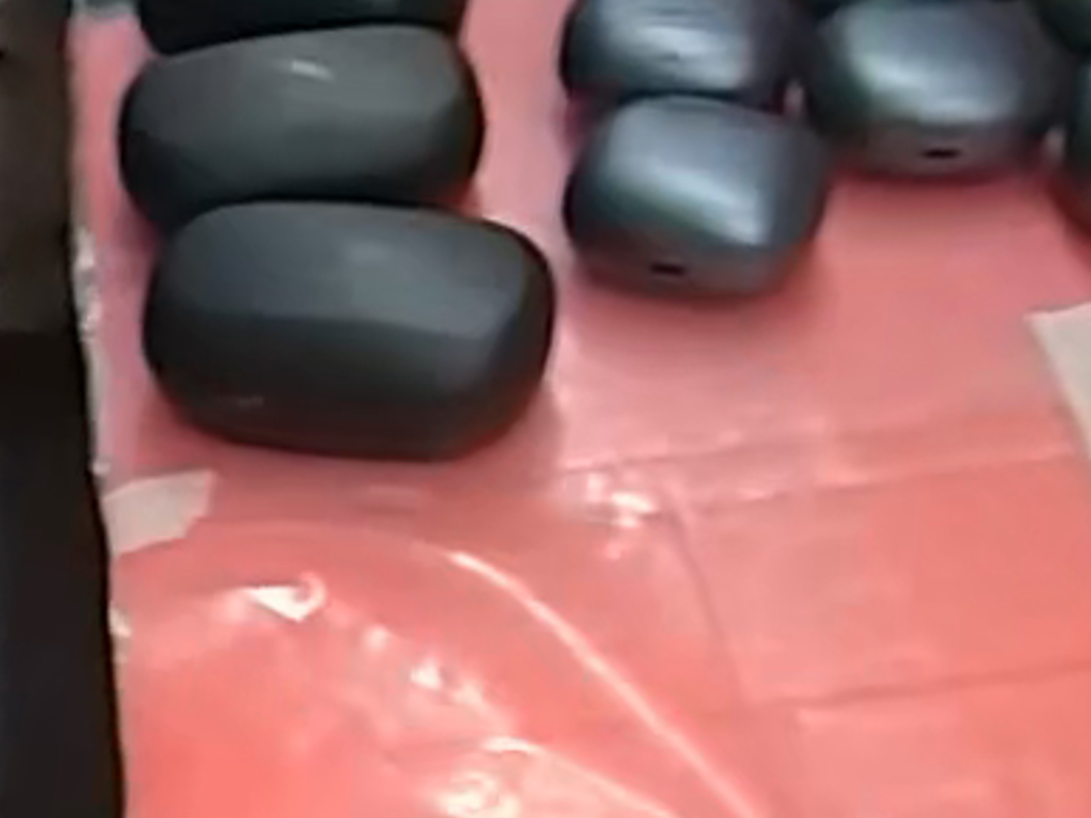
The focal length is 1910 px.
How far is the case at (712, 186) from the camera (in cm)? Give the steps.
Opposite edges: (563, 198), (828, 198)
Actual span: about 6.1 cm
Span in pixels = 828 - 563 = 265 px
Distance = focal length * actual span / span in pixels = 1910 * 6.1 / 265 = 44.0 cm
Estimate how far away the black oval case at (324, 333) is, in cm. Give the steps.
Opposite edges: (142, 320), (551, 346)
Actual span: about 9.0 cm
Span in pixels = sqrt((551 - 142)^2 + (346 - 320)^2) = 410 px
Distance = focal length * actual span / span in pixels = 1910 * 9.0 / 410 = 41.9 cm
